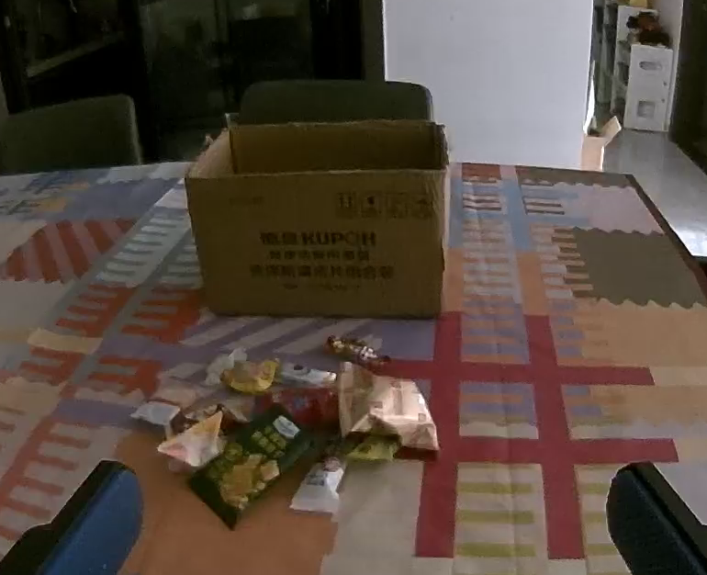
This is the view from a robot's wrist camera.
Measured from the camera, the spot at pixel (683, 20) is two thousand eight hundred four millimetres away.
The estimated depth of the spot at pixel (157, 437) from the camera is four hundred twenty-five millimetres.
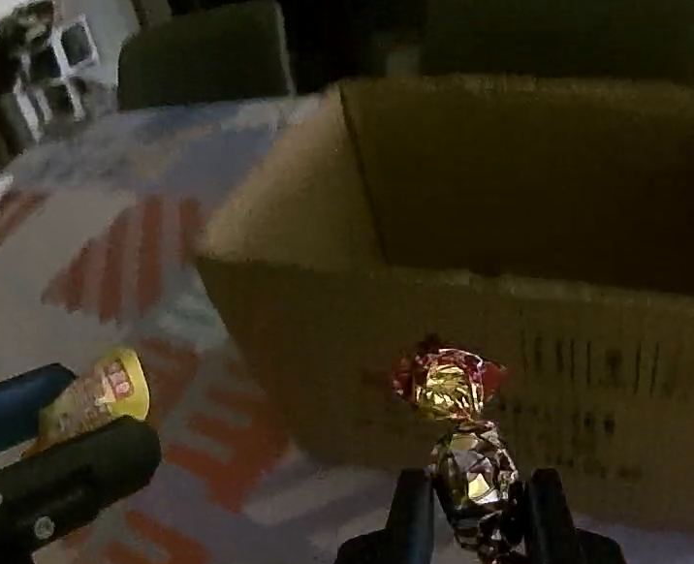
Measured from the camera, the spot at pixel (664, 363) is one hundred sixty millimetres away.
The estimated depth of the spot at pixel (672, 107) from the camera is two hundred forty-one millimetres.
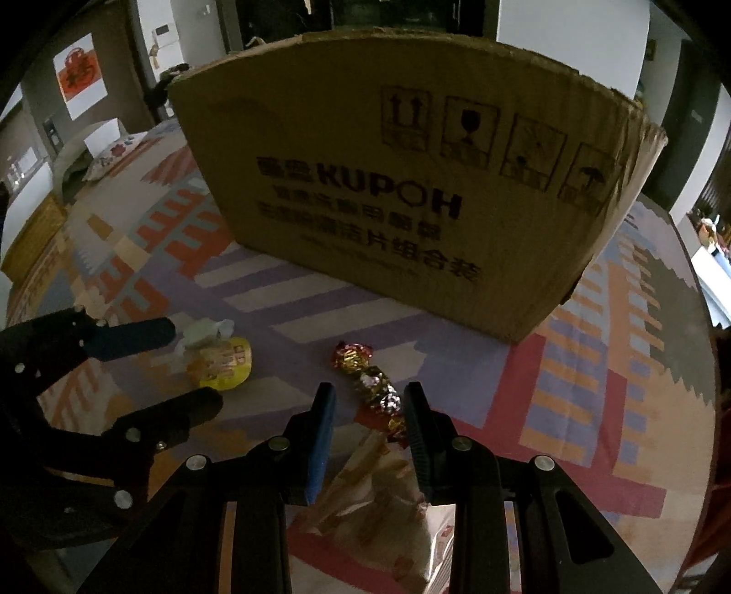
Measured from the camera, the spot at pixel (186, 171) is three hundred eighteen millimetres away.
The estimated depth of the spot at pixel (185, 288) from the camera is two hundred millimetres.
